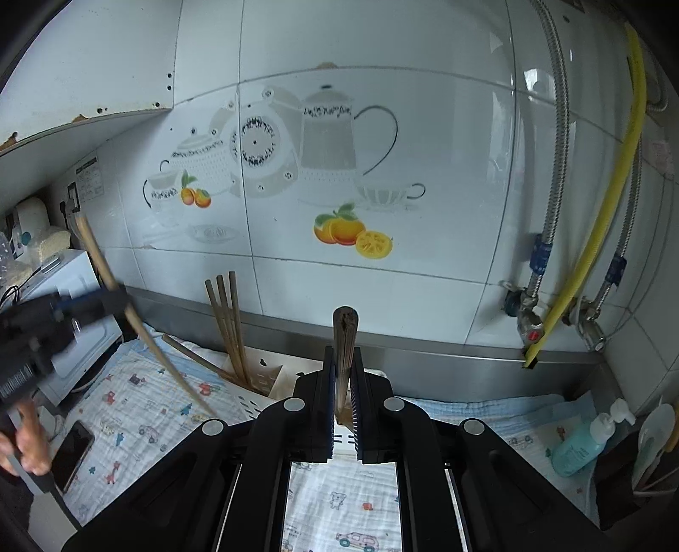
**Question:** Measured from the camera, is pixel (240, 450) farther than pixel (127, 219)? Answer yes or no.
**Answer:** no

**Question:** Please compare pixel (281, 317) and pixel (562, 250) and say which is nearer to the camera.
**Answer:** pixel (562, 250)

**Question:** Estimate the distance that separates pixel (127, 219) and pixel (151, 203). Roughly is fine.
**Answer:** 0.11 m

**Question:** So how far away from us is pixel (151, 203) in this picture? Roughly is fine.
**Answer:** 0.36 m

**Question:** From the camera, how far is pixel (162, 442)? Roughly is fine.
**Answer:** 0.30 m

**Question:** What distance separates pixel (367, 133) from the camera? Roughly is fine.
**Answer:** 0.25 m

